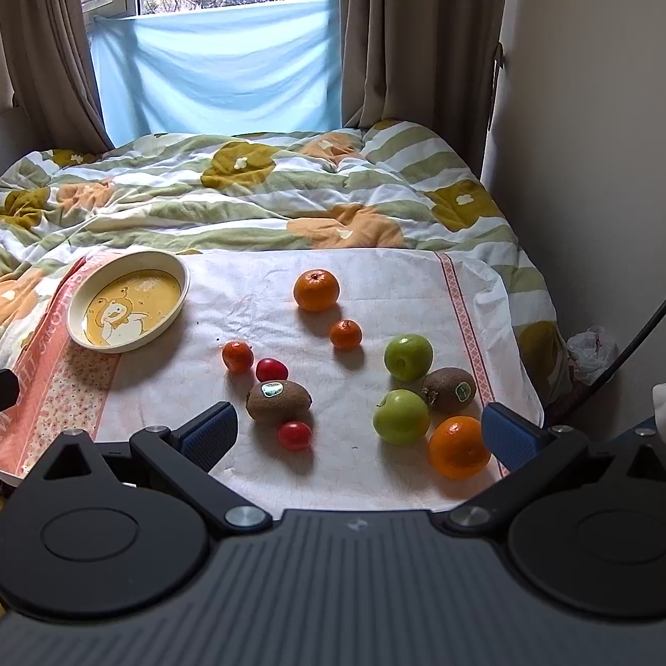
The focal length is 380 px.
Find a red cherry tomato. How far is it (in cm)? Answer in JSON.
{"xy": [294, 433], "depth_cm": 35.7}
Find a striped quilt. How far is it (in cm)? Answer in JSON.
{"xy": [389, 183], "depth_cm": 103.6}
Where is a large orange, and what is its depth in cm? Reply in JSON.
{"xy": [457, 452], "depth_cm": 32.5}
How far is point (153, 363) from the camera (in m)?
0.430
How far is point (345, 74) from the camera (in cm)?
125.6
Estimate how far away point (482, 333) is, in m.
0.483
